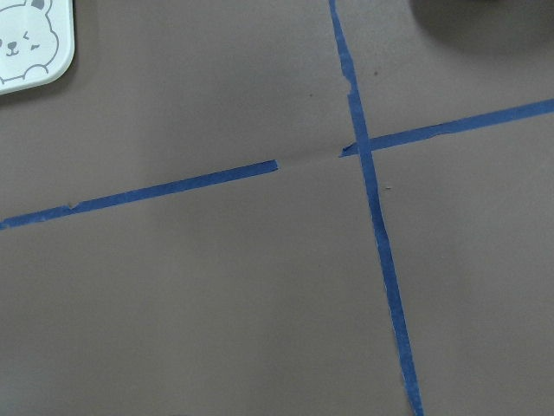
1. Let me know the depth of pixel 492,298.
~11.7 in
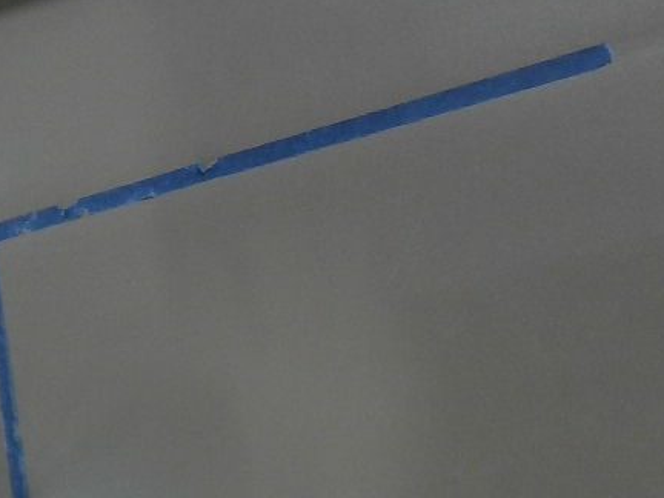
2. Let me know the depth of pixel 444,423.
~12.1 in
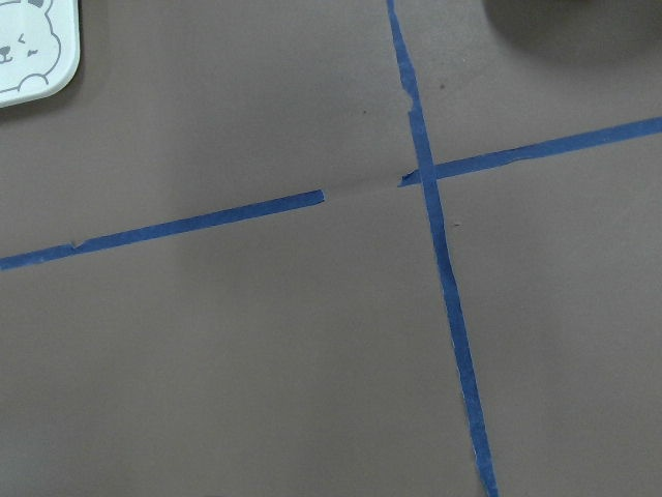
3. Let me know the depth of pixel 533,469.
~11.5 in
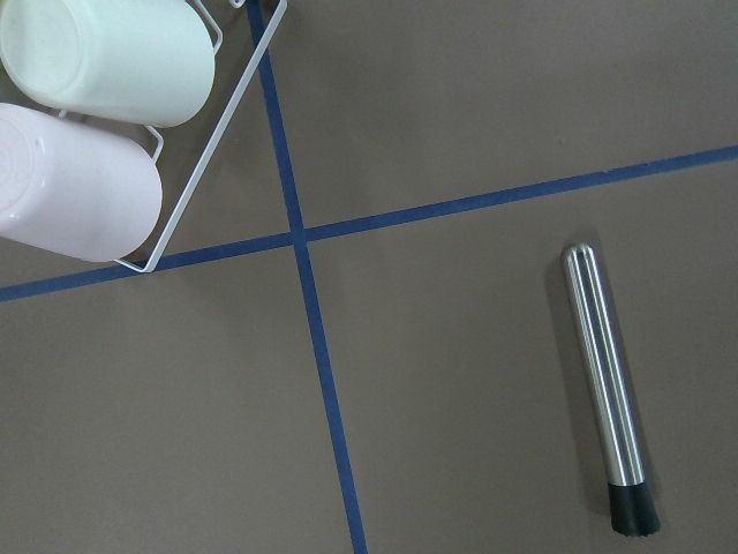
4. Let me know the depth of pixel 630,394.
~15.8 in
